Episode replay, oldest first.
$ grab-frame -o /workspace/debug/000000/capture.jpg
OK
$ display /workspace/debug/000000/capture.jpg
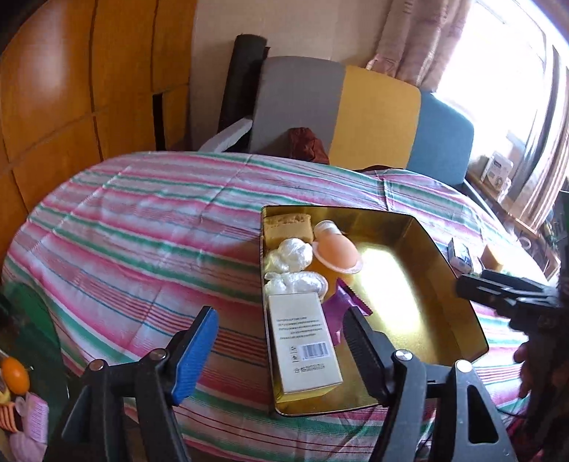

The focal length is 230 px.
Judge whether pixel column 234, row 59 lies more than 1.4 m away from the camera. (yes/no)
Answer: no
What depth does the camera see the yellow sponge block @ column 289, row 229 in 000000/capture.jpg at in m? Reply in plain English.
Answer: Approximately 0.309 m.
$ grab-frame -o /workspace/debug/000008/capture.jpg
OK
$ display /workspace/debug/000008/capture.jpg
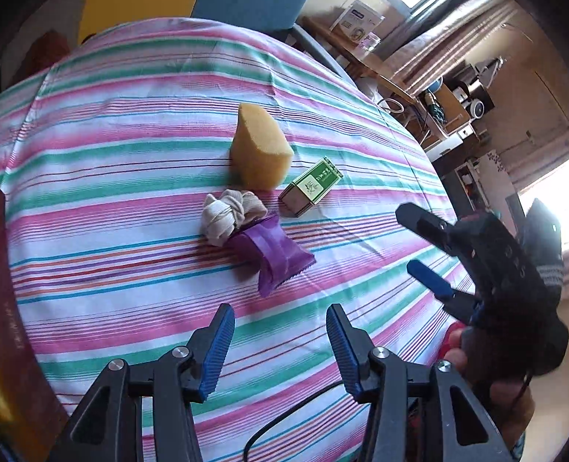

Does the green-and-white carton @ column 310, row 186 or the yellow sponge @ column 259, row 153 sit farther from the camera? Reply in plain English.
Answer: I'd go with the green-and-white carton.
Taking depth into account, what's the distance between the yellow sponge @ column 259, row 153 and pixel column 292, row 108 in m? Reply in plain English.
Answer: ~0.181 m
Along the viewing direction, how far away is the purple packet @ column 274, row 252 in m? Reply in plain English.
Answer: Maybe 0.161 m.
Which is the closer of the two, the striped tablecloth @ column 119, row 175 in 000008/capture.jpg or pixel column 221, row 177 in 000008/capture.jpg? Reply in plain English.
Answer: The striped tablecloth @ column 119, row 175 in 000008/capture.jpg is closer.
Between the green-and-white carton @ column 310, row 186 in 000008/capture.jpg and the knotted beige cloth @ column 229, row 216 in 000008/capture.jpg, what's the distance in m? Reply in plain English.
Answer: roughly 0.087 m
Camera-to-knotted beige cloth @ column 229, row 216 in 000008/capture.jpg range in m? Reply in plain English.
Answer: Roughly 0.165 m from the viewpoint.
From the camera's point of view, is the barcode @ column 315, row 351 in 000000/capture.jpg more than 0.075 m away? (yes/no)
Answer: yes
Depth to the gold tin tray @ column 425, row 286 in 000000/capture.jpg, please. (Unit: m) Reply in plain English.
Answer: Maybe 0.309 m.
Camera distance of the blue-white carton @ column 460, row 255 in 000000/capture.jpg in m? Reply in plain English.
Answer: The depth is 0.353 m.
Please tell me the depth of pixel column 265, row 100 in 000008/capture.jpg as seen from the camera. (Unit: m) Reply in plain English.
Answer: Close to 0.277 m.
